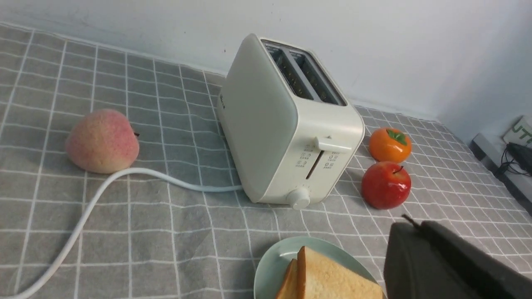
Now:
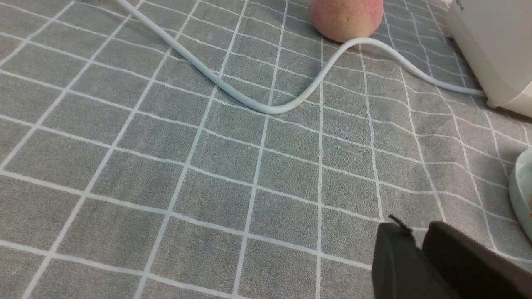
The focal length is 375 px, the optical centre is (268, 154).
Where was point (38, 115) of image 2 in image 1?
out of view
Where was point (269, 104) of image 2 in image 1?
[15, 289]
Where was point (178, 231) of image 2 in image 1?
out of view
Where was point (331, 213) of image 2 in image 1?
out of view
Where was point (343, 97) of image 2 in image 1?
[104, 243]
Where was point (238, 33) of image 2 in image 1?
out of view
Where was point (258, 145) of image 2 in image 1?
out of view
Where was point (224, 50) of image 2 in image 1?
out of view
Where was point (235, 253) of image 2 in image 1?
out of view
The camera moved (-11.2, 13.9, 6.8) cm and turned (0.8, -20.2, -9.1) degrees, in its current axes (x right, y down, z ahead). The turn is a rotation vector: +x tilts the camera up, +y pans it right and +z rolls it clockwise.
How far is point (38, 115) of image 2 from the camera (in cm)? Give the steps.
Match in image 1: out of view, so can't triangulate
Estimated depth ≈ 22.3 cm
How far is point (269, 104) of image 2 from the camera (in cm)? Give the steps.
Match in image 1: (15, 289)
Lens distortion: small
With the camera's turn undone = (15, 289) rotated by (-0.8, 20.2, 9.1) degrees = (160, 248)
Parallax in y = 248 - 104 = 144 px
Pixels from centre = 248 - 154 = 94 px
Depth = (focal length · move down - pixels from centre · move ahead) / parallax = (375 · 13.9 - 94 · 6.8) / 144 = (5212.5 - 639.2) / 144 = 4573.3 / 144 = 31.8 cm
